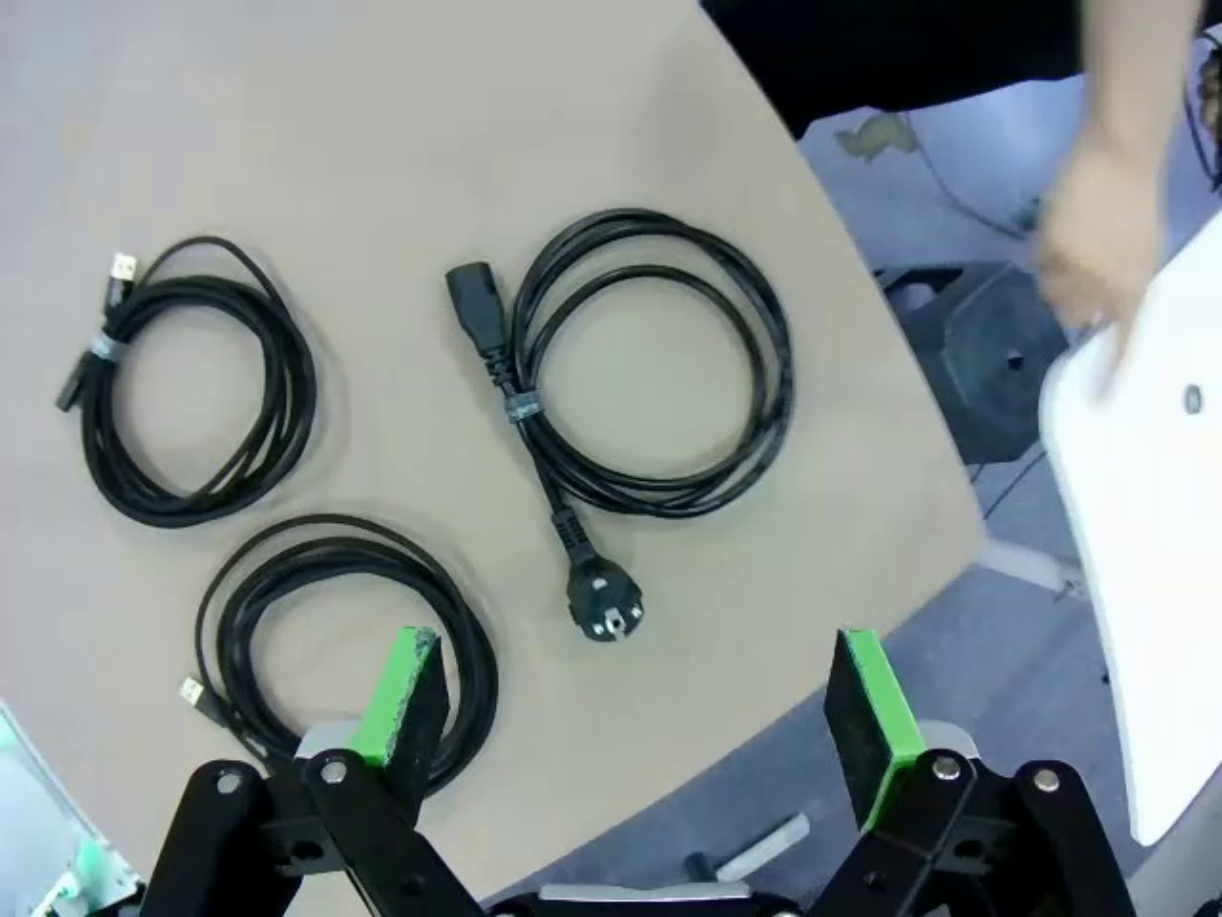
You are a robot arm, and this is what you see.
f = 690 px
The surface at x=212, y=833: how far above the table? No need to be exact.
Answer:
11 in.
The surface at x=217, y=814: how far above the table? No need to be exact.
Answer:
10 in.
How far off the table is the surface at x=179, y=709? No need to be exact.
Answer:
0 in.
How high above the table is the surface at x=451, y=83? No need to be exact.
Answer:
0 in.
